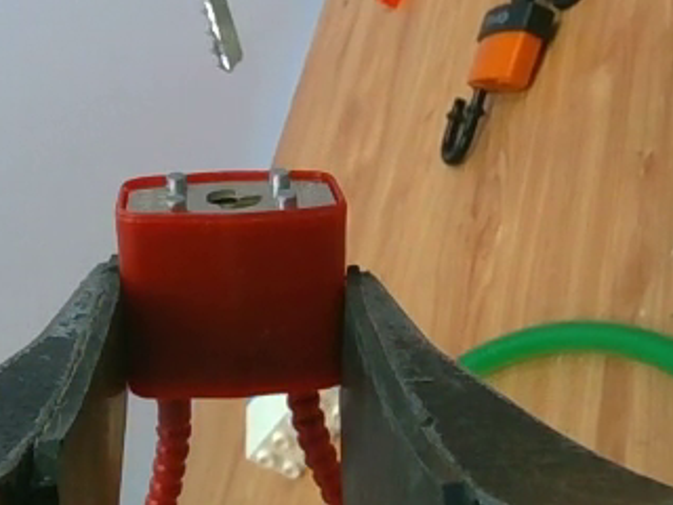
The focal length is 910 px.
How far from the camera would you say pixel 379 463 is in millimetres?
101

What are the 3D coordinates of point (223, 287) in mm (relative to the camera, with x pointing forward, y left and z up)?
(129, 16, -5)

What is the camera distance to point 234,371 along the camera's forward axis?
134 millimetres

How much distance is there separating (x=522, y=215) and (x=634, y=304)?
9.6 cm

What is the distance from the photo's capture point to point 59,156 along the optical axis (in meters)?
0.724

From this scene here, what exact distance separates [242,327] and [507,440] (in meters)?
0.053

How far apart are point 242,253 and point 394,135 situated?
18.63 inches

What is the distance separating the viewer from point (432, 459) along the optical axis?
0.263 feet

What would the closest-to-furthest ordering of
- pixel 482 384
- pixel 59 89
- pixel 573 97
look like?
pixel 482 384, pixel 573 97, pixel 59 89

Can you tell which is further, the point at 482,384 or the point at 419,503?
the point at 482,384

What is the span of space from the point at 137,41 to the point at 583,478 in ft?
2.494

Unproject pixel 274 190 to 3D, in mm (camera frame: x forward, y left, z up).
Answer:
(134, 9, 9)

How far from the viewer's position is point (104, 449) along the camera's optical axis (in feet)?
0.359

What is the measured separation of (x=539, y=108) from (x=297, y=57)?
0.450 m

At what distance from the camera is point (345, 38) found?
0.772 m

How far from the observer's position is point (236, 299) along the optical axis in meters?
0.130

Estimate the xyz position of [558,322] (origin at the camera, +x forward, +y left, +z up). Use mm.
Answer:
(354, -82, -26)

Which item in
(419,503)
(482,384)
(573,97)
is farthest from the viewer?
(573,97)

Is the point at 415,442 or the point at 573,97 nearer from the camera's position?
the point at 415,442

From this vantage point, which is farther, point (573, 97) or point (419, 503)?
point (573, 97)

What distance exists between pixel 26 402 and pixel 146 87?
71.5cm

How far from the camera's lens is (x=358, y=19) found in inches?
30.07

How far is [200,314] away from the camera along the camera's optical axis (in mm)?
130
